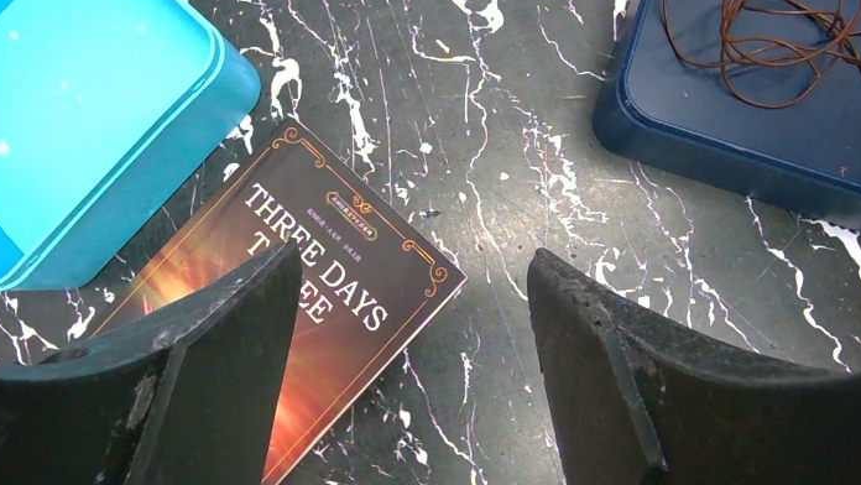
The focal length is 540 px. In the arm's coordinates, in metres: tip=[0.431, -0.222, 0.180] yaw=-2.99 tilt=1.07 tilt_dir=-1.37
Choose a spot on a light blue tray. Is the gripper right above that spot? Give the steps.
Light blue tray: pixel (79, 88)
Where the gripper would land: (436, 275)
Error right in the picture ≈ -0.233 m
Error up in the picture ≈ 0.121 m
Picture right, in the arm's axes = (cos(yaw), sin(yaw)) = (cos(-2.99), sin(-2.99)) = (-0.989, -0.151)
Picture up, in the arm's axes = (-sin(yaw), cos(yaw)) = (0.151, -0.989)
Move = error right * picture right + error up * picture up = -0.233 * (-0.989, -0.151) + 0.121 * (0.151, -0.989) = (0.249, -0.084) m
Goal = tip + move = (0.431, -0.222) + (0.249, -0.084) = (0.680, -0.306) m
Distance to move = sqrt(0.249^2 + (-0.084)^2) = 0.263 m
Lined up (within 0.02 m)? 0.263 >= 0.02, so no
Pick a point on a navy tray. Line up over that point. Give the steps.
Navy tray: pixel (838, 157)
Where the gripper would land: (436, 275)
Error right in the picture ≈ 0.222 m
Error up in the picture ≈ 0.065 m
Picture right, in the arm's axes = (cos(yaw), sin(yaw)) = (cos(-2.99), sin(-2.99)) = (-0.989, -0.151)
Picture up, in the arm's axes = (-sin(yaw), cos(yaw)) = (0.151, -0.989)
Move = error right * picture right + error up * picture up = 0.222 * (-0.989, -0.151) + 0.065 * (0.151, -0.989) = (-0.210, -0.098) m
Goal = tip + move = (0.431, -0.222) + (-0.210, -0.098) = (0.221, -0.320) m
Distance to move = sqrt((-0.210)^2 + (-0.098)^2) = 0.232 m
Lined up already (within 0.02 m)? 0.232 >= 0.02, so no
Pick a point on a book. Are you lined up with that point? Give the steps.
Book: pixel (382, 281)
Where the gripper would land: (436, 275)
Error right in the picture ≈ -0.030 m
Error up in the picture ≈ -0.003 m
Picture right, in the arm's axes = (cos(yaw), sin(yaw)) = (cos(-2.99), sin(-2.99)) = (-0.989, -0.151)
Picture up, in the arm's axes = (-sin(yaw), cos(yaw)) = (0.151, -0.989)
Move = error right * picture right + error up * picture up = -0.030 * (-0.989, -0.151) + (-0.003) * (0.151, -0.989) = (0.029, 0.007) m
Goal = tip + move = (0.431, -0.222) + (0.029, 0.007) = (0.460, -0.215) m
Distance to move = sqrt(0.029^2 + 0.007^2) = 0.030 m
Lined up (within 0.02 m)? 0.030 >= 0.02, so no
